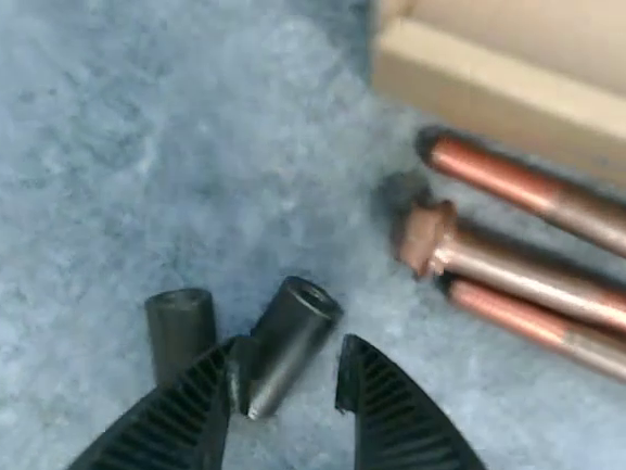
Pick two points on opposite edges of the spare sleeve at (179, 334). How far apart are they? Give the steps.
True span ≈ 1.7 cm
Endpoints: (150, 339), (216, 330)
Apparent span = √((216 − 150)² + (339 − 330)²) = 67 px
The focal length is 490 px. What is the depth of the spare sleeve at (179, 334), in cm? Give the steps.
Distance from the camera = focal length × true span / apparent span = 490 × 1.7 / 67 = 12.4 cm
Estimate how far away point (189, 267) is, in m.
0.136
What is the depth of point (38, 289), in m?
0.144
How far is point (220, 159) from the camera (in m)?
0.129
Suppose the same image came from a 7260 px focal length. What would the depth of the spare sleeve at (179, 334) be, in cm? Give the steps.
Distance from the camera = focal length × true span / apparent span = 7260 × 1.7 / 67 = 184.2 cm
